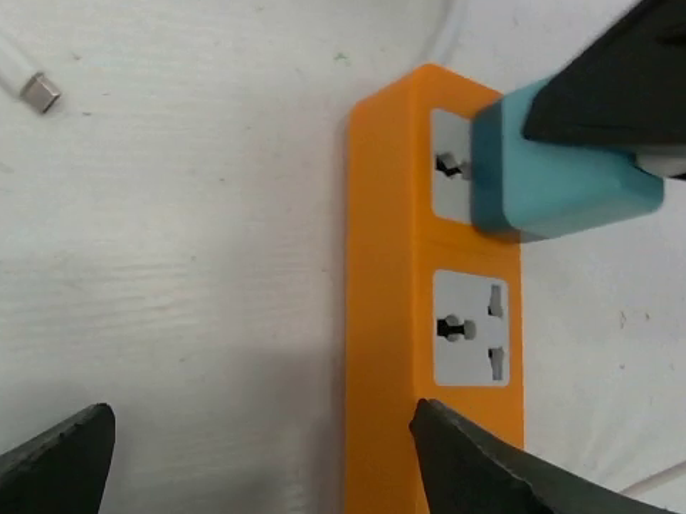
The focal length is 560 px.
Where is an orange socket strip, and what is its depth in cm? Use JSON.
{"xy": [399, 242], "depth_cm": 16.3}
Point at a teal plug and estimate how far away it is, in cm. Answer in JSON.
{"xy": [535, 190], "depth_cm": 14.9}
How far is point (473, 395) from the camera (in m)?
0.163
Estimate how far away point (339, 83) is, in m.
0.197
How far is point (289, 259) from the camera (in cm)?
18.5
